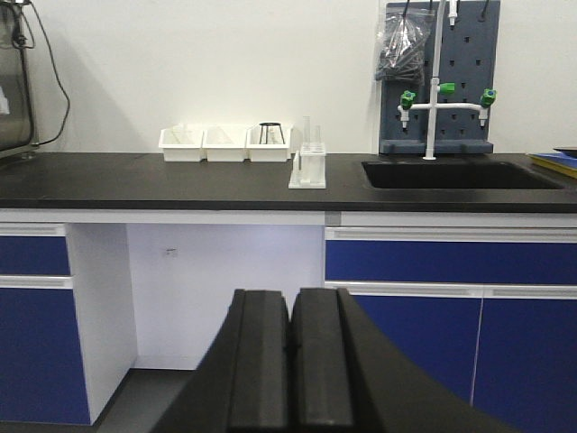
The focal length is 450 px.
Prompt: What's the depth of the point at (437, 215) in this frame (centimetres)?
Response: 104.3 cm

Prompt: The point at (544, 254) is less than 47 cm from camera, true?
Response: no

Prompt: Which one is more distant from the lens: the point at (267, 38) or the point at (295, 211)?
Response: the point at (267, 38)

